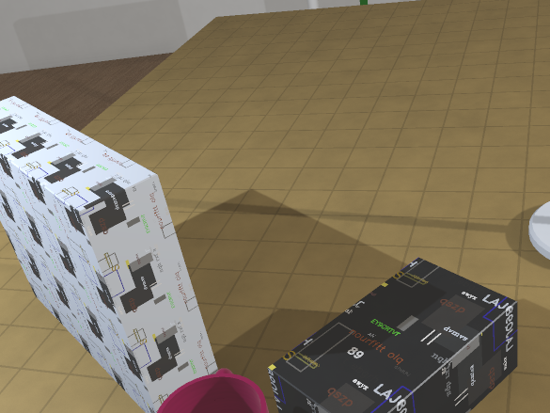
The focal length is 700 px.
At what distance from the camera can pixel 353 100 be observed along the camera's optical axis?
102.2 cm

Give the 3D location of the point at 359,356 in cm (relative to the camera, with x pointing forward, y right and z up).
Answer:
(47.8, 5.8, -10.3)

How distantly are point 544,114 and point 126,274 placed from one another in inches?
24.30

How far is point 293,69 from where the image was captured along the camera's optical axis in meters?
1.178

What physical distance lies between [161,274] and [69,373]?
19.3 centimetres

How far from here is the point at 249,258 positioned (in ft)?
2.371

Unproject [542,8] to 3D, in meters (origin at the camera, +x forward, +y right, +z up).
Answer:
(1.213, 0.467, 0.344)

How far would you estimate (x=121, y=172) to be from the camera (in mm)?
475

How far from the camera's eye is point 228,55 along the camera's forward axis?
1.304 m

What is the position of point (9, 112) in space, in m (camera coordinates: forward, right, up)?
(0.622, -0.232, 0.082)

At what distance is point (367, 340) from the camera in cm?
49.0

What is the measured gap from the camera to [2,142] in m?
0.563

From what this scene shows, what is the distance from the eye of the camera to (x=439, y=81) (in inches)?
40.31

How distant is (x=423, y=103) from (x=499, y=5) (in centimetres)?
42.7

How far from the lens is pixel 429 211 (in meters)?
0.736
